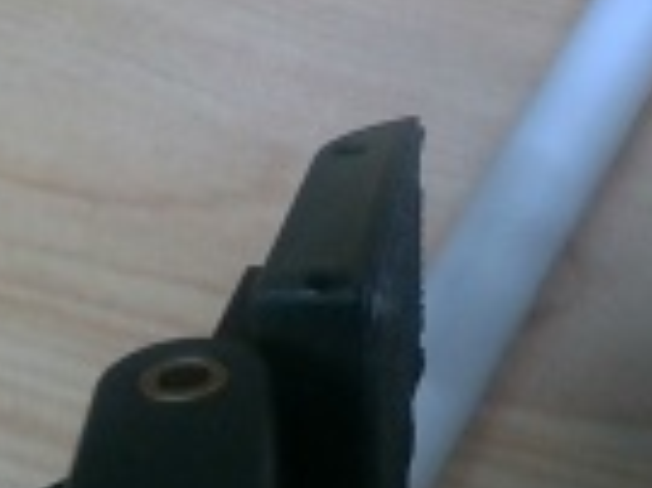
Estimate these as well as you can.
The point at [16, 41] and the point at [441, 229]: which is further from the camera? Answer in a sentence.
Of the pair the point at [16, 41] and the point at [441, 229], the one farther out is the point at [16, 41].
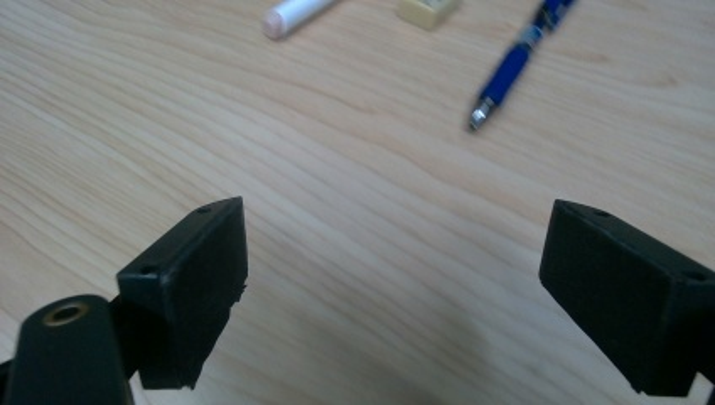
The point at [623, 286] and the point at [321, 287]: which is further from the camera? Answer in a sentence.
Of the pair the point at [623, 286] and the point at [321, 287], the one farther out is the point at [321, 287].
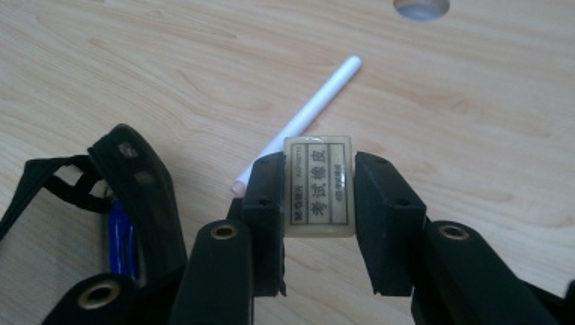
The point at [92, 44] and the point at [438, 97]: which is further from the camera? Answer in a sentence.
Of the pair the point at [92, 44] and the point at [438, 97], the one farther out is the point at [92, 44].
